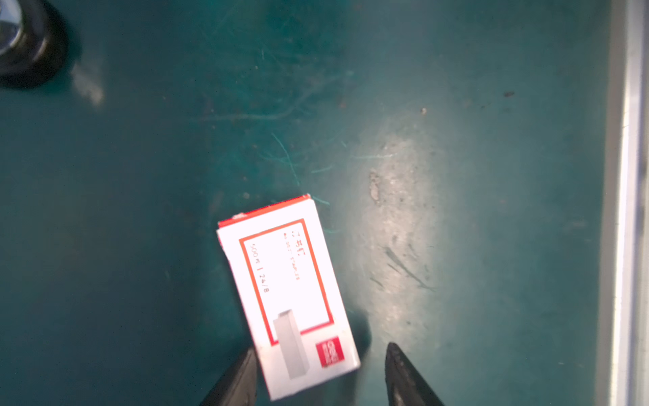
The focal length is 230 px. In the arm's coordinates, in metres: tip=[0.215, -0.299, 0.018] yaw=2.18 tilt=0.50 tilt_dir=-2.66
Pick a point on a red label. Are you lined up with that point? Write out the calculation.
Red label: at (330, 350)
Where the gripper would land: (318, 350)
Error right in the image ~ 0.004 m
Error up in the image ~ 0.004 m
Image right, in the arm's axes = (cos(yaw), sin(yaw)) = (cos(2.18), sin(2.18)) = (-0.572, 0.820)
Image up, in the arm's axes = (-sin(yaw), cos(yaw)) = (-0.820, -0.572)
Move = error right * image right + error up * image up = 0.004 * (-0.572, 0.820) + 0.004 * (-0.820, -0.572) = (-0.006, 0.001) m
New position = tip + move = (0.215, -0.299) + (-0.006, 0.001) = (0.209, -0.298) m
Distance to move = sqrt((-0.006)**2 + 0.001**2) = 0.006 m
Lined up (within 0.02 m)? 0.006 < 0.02, so yes
